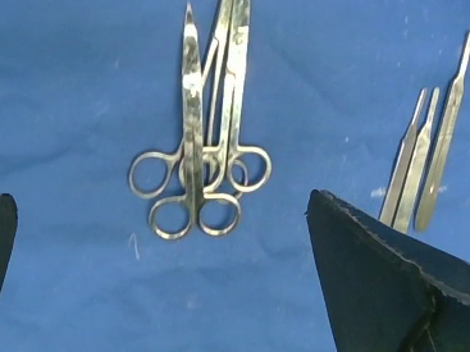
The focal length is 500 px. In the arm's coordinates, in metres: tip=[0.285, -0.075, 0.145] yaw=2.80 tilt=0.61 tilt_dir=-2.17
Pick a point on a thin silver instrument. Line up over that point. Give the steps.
Thin silver instrument: at (445, 133)
Spot straight below the gripper: (130, 103)
Gap right in the picture ≈ 0.194 m
Gap up in the picture ≈ -0.027 m
Picture right, in the arm's axes = (cos(yaw), sin(yaw)) = (cos(2.80), sin(2.80)) = (-0.942, 0.335)
Picture up, in the arm's axes = (-sin(yaw), cos(yaw)) = (-0.335, -0.942)
Move = gap right · picture right + gap up · picture up = 0.194 · (-0.942, 0.335) + (-0.027) · (-0.335, -0.942) = (-0.174, 0.090) m
Goal = tip + move = (0.285, -0.075) + (-0.174, 0.090) = (0.111, 0.015) m
Distance to move = √((-0.174)² + 0.090²) = 0.196 m
Lined up before moving (within 0.02 m)? 0.196 ≥ 0.02, so no
